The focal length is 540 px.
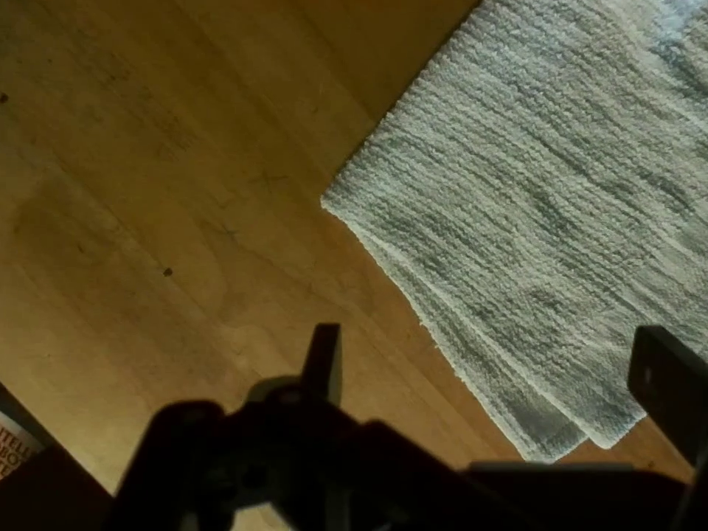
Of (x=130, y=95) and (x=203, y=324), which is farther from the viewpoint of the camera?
(x=203, y=324)

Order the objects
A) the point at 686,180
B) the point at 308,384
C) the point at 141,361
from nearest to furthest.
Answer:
1. the point at 308,384
2. the point at 686,180
3. the point at 141,361

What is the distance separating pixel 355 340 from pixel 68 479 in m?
0.672

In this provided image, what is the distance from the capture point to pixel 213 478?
100 millimetres

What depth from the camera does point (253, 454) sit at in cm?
11.2

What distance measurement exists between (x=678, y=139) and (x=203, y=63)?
0.246 meters

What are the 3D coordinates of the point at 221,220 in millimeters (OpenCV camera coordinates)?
(-77, -26, 322)

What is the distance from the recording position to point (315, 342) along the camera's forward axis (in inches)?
5.65

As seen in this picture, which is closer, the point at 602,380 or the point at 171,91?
the point at 602,380

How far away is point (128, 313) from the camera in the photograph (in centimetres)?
35.2

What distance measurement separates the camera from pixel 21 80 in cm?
33.0

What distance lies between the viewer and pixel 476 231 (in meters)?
0.282

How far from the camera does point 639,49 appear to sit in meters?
0.240

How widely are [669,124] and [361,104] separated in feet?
0.492

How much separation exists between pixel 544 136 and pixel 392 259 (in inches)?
3.99

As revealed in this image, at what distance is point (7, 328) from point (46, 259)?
0.204 ft

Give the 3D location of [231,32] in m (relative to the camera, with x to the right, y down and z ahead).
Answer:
(-0.065, -0.125, 0.295)

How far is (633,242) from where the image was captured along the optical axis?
0.262m

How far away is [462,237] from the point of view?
28.5 cm

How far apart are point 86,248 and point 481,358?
25.0cm

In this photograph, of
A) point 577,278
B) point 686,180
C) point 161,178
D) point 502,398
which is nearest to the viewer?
point 686,180

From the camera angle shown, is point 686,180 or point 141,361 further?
point 141,361

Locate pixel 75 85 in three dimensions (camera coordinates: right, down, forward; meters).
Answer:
(-0.160, -0.104, 0.323)
